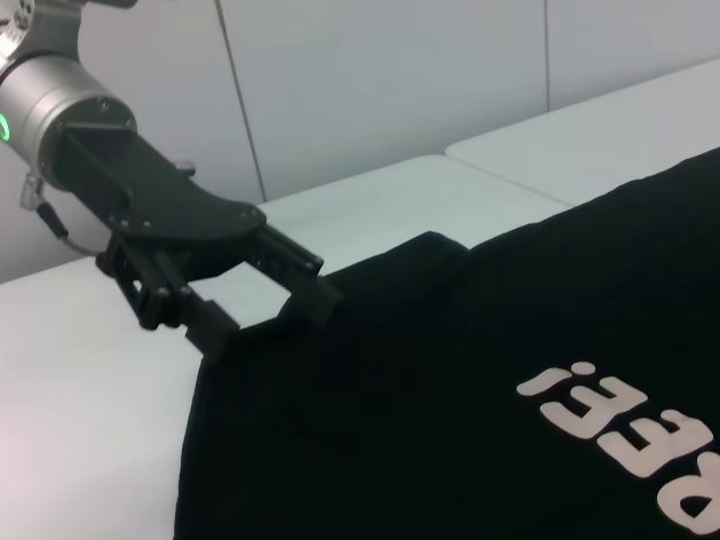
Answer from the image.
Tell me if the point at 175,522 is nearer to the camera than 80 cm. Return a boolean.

True

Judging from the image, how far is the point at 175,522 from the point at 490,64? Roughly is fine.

The segment joining the point at 175,522 and the point at 490,64 has a length of 68 cm.

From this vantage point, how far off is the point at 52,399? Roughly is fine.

Seen from the camera, the point at 52,399 lies at a depth of 48 cm.

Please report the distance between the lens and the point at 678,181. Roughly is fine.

In this image, the depth of the point at 678,181 is roughly 62 cm.

